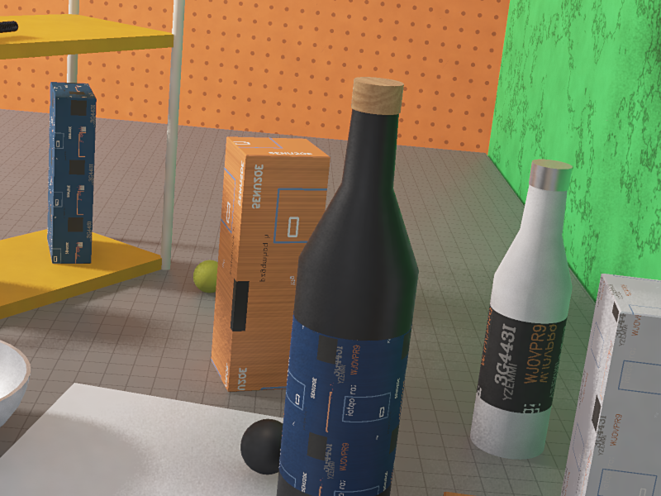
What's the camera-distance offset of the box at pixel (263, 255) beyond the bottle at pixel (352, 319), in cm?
23 cm
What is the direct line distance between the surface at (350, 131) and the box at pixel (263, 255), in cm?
26 cm
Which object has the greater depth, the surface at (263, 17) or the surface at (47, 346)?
the surface at (263, 17)
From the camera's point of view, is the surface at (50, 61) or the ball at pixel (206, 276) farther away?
the surface at (50, 61)
